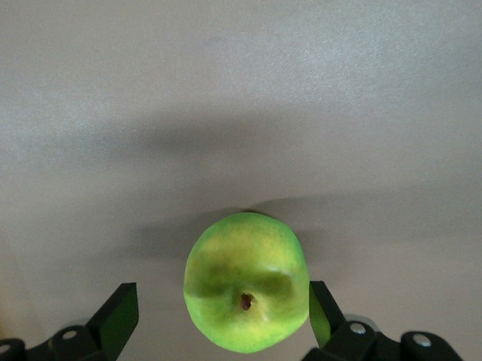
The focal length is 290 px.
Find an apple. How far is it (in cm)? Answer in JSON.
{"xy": [246, 277], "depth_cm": 15.5}
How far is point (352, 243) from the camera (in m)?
0.215
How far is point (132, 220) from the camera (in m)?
0.226
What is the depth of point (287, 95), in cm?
19.0
